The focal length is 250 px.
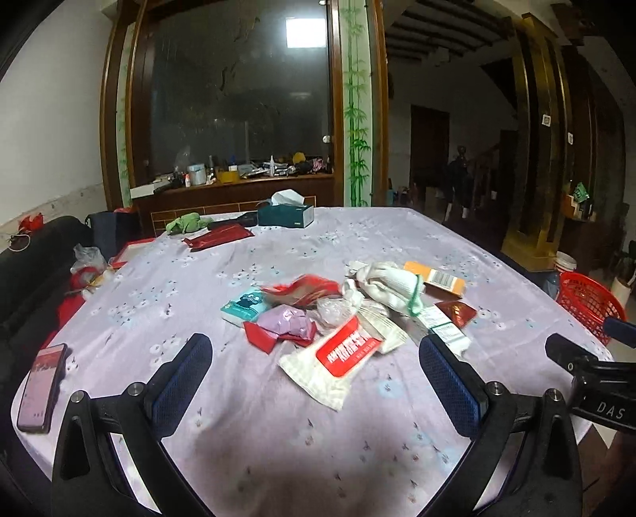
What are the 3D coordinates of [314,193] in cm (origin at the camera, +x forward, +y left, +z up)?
(120.4, 1.0, 36.4)

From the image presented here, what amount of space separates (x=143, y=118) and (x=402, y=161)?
4422 mm

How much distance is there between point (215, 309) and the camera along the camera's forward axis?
321 mm

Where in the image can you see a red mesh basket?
(588, 300)

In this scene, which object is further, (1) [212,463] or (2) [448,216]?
(2) [448,216]

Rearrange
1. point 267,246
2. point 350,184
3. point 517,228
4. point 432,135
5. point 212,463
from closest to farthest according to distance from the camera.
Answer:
point 212,463 < point 267,246 < point 350,184 < point 517,228 < point 432,135

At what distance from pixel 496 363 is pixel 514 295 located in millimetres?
185

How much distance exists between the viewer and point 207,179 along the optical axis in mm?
1178

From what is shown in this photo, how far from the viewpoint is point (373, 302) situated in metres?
0.281

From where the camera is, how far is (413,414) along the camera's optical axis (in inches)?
6.68

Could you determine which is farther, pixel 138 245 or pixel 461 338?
pixel 138 245

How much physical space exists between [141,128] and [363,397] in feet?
5.496

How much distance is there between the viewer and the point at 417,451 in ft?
0.443

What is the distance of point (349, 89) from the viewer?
1096mm

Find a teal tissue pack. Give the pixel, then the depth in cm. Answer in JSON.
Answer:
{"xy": [245, 304], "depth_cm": 29.9}

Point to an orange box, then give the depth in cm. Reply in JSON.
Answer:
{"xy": [437, 276], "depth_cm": 32.3}

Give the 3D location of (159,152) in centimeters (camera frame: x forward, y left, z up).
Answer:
(116.1, 96.5, 69.1)

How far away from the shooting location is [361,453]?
14.1cm

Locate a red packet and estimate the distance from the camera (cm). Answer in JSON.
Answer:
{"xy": [219, 237], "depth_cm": 56.1}

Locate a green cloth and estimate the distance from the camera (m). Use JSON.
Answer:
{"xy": [185, 224], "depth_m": 0.632}

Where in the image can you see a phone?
(42, 382)

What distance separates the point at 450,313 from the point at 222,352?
260 mm

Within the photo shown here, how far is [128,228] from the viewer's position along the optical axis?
3.378 feet
